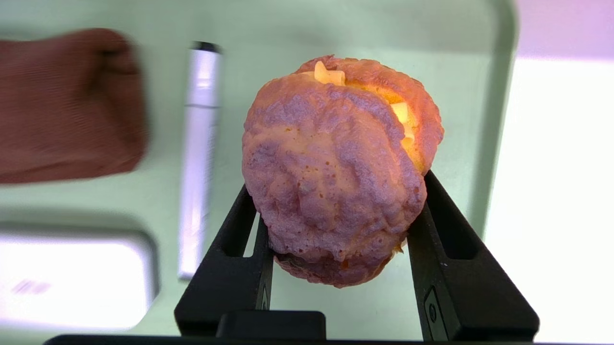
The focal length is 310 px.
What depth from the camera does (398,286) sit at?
21.2 centimetres

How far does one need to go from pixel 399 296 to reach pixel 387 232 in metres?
0.142

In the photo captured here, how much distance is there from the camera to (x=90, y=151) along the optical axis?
154 mm

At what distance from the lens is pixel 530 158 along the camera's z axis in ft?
0.636

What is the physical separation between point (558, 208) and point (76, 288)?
30.9cm

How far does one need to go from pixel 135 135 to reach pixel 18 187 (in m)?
0.117

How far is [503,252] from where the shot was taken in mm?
206

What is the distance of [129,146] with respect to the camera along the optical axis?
16.8 cm

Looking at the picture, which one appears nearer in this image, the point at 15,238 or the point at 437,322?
the point at 437,322

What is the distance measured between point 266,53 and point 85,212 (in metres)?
0.167

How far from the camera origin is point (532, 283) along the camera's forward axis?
0.208m

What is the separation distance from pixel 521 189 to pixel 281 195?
0.180 meters

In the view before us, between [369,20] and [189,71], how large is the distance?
0.114 meters

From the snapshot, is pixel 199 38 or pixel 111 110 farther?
pixel 199 38

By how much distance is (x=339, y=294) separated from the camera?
0.709 ft

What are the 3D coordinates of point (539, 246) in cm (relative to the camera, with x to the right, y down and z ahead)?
(15.2, 4.7, 20.3)

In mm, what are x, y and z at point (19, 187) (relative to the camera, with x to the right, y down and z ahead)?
(-202, 9, 215)

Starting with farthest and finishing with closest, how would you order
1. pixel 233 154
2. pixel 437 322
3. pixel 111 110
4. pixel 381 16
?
pixel 233 154, pixel 381 16, pixel 111 110, pixel 437 322

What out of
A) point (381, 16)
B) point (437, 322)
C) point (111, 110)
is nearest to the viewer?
point (437, 322)

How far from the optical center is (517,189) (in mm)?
198

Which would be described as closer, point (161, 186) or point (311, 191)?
point (311, 191)

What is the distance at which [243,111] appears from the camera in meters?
0.197

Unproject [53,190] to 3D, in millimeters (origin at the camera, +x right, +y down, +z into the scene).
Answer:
(-178, 11, 214)
